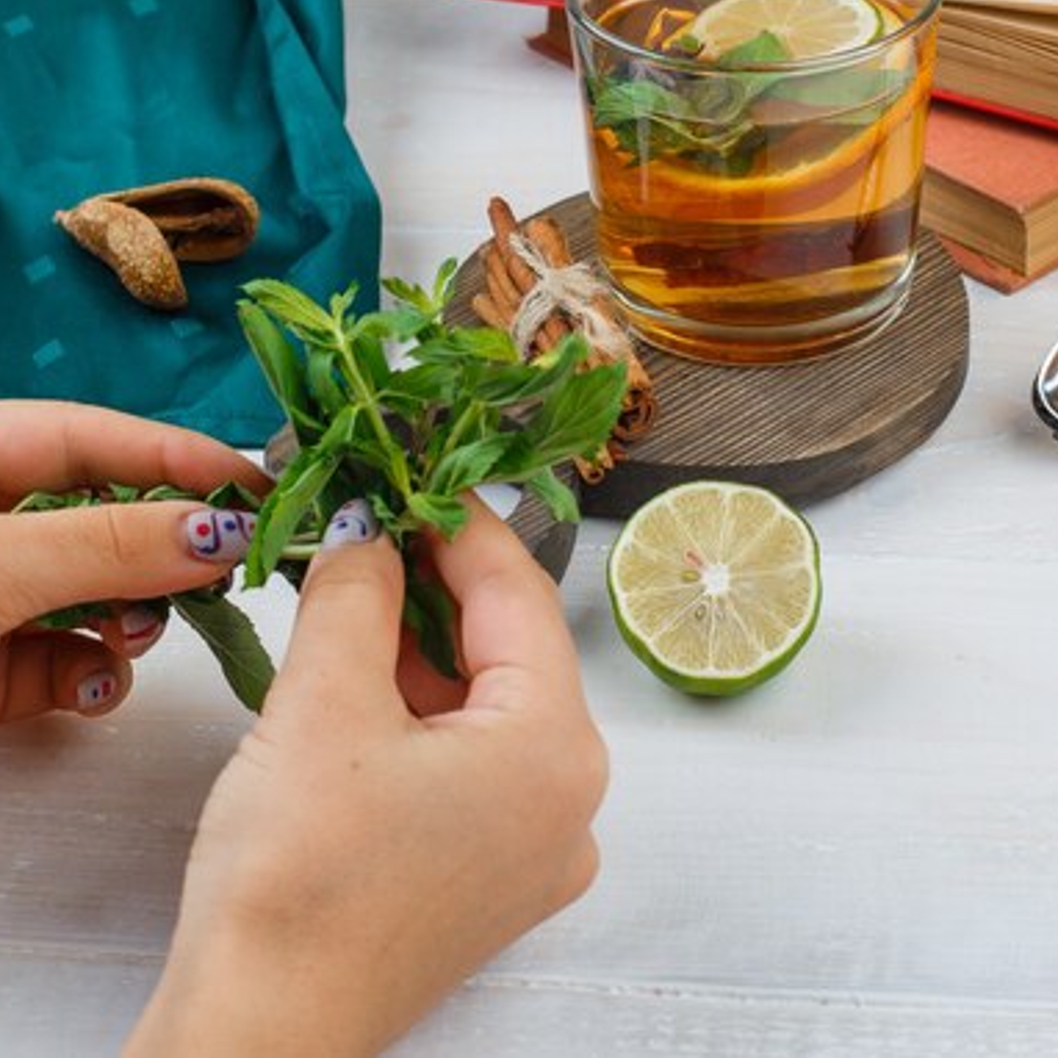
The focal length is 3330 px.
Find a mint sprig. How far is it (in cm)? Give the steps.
Pixel: (383, 447)
Opposite edges: (45, 624), (583, 342)
Apparent size = sqrt((583 - 45)^2 + (624 - 342)^2) = 607 px
Physical size: about 11.7 cm
Depth = focal length * physical size / apparent size = 3330 * 11.7 / 607 = 64.2 cm
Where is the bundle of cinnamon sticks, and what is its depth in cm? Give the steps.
Pixel: (560, 319)
Opposite edges: (488, 206), (635, 438)
Apparent size = sqrt((635 - 488)^2 + (438 - 206)^2) = 275 px
Physical size: about 6.5 cm
Depth = focal length * physical size / apparent size = 3330 * 6.5 / 275 = 78.7 cm
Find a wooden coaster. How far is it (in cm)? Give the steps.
Pixel: (785, 400)
Opposite edges: (458, 317), (962, 383)
Apparent size = sqrt((962 - 458)^2 + (383 - 317)^2) = 508 px
Physical size: about 11.6 cm
Depth = focal length * physical size / apparent size = 3330 * 11.6 / 508 = 76.0 cm
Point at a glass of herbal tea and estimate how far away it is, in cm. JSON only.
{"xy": [754, 123], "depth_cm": 75.1}
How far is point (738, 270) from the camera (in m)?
0.771
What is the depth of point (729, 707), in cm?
70.4
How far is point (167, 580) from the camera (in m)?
0.652
